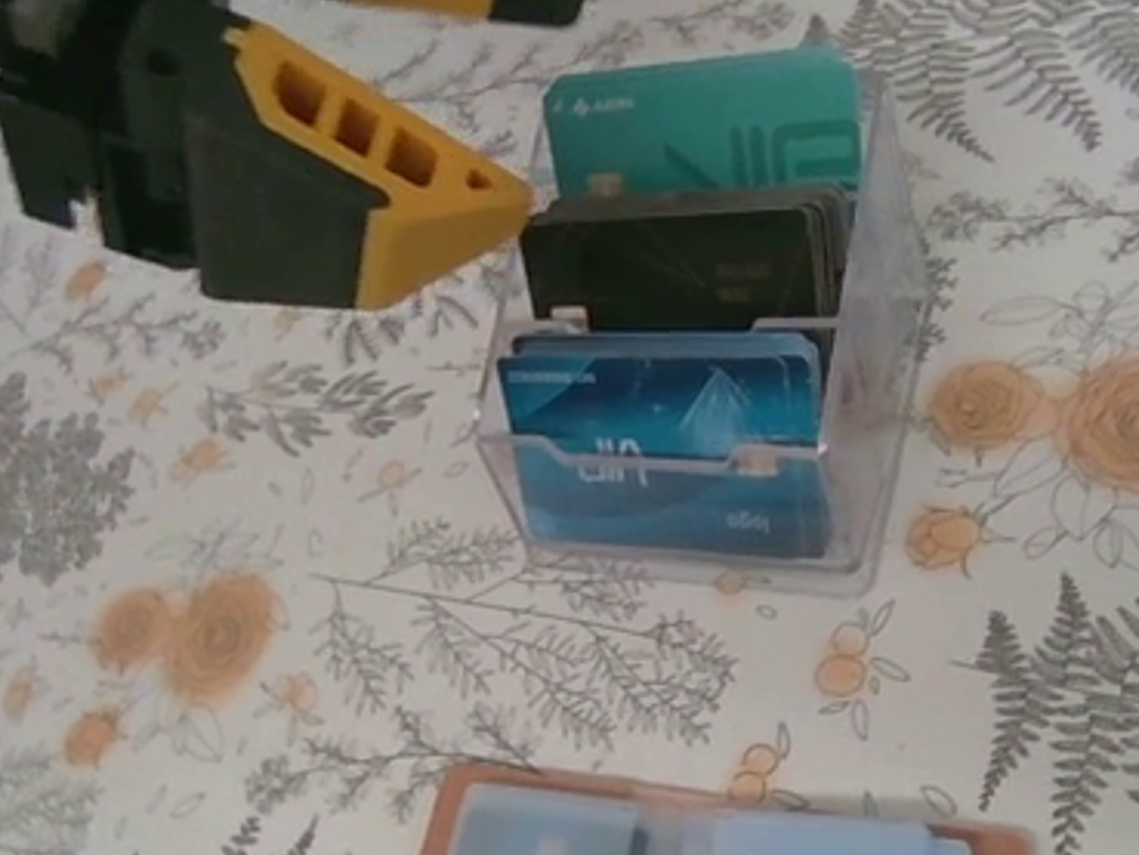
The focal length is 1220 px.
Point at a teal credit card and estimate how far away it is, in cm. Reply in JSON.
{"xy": [745, 118], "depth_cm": 31.4}
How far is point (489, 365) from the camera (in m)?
0.338
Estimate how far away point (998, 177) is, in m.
0.355
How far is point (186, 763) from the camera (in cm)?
38.4
